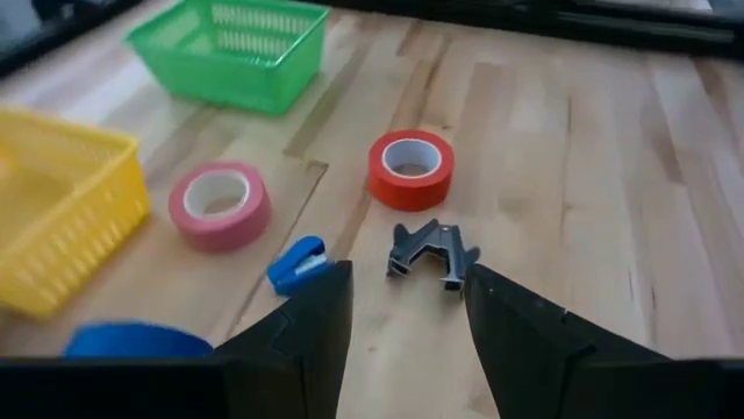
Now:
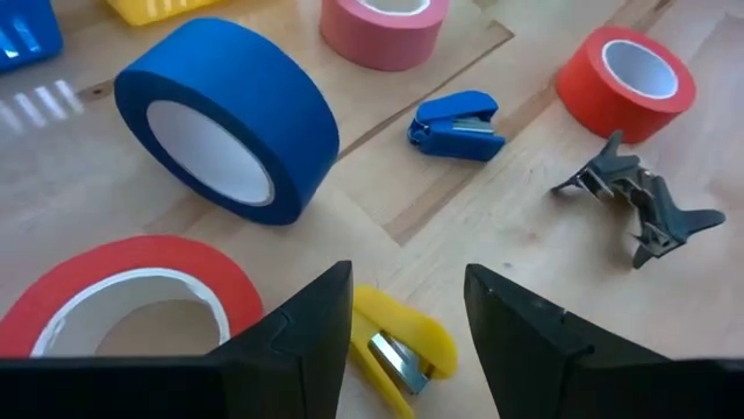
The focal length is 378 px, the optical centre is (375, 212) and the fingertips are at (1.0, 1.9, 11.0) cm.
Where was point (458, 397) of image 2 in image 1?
out of view
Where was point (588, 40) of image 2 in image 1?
[370, 154]
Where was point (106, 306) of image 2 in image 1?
out of view
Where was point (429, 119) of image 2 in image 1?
[277, 277]
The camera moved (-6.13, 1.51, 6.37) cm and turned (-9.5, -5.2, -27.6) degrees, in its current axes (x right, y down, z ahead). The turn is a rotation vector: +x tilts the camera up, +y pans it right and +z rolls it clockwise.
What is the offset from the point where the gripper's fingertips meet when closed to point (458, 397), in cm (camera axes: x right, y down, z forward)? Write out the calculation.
Match in image 1: out of view, so can't triangulate
Depth by eye ≈ 12.3 cm
Right of the camera = (x - centre x) × depth / focal length = (458 - 375) × 12.3 / 378 = 2.7 cm
Down from the camera = (y - centre y) × depth / focal length = (397 - 212) × 12.3 / 378 = 6.0 cm
From the fingertips = (right, down, depth) - fingertips = (2.7, 6.0, 12.3) - (1.0, 1.9, 11.0) = (1.7, 4.1, 1.3) cm
If I closed now, would that point be between the fingertips? no
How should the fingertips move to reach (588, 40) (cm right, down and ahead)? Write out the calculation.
Match in image 1: (370, 154)
Lens distortion: small
Without the rotation = (370, 154) rotated by (9.5, 5.2, 27.6) degrees = (448, 102)
Disparity in x = 448 - 588 = -140 px
Pixels from centre = 448 - 375 = 73 px
Depth = (focal length × move right - pixels from centre × move ahead) / disparity = (378 × (-6.13) - 73 × 6.37) / (-140) = (-2317.14 - 465.01) / (-140) = -2782.15 / (-140) = 19.9 cm
Right of the camera ≈ 11.4 cm
Down from the camera ≈ -9.2 cm
From the fingertips = (right, down, depth) - fingertips = (11.4, -9.2, 19.9) - (1.0, 1.9, 11.0) = (10.4, -11.1, 8.9) cm
If I closed now, would that point be between the fingertips? no
